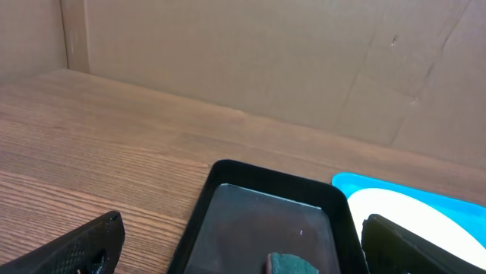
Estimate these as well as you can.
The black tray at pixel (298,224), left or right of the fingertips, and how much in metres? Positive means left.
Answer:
-0.073
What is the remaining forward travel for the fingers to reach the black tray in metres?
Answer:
0.175
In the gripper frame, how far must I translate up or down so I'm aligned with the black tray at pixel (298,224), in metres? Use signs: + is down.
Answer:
0.177
